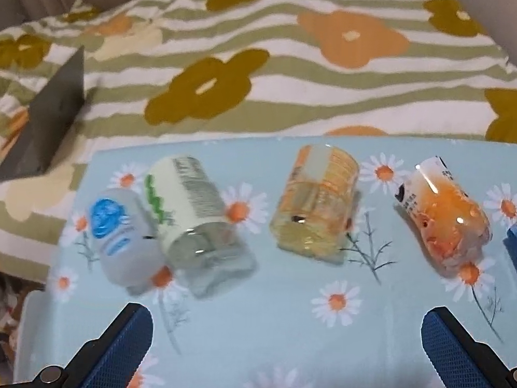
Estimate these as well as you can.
If the camera faces along -z, as in OpenGL, which would have the smaller z coordinate, the dark laptop or the orange cup seen at column 444, row 215?
the dark laptop
To centre the blue label seen at column 119, row 236 by trimming the frame, which side should I trim, left or right?
right
If the dark laptop were pushed sideways toward the image's middle, would it go left or right?
right
If a box is put right beside the yellow cup seen at column 317, row 205 on its right-hand side in the picture, is it horizontally closer to the dark laptop than the yellow cup seen at column 317, row 205 is?
no
From this camera angle, which side of the blue label seen at column 119, row 236 should you search to find the yellow cup seen at column 317, row 205: right or left?
right
To get the orange cup seen at column 444, row 215 sliding away from the green-and-white label seen at column 192, row 220, which side of it do I hit, left or right, camera view?
left
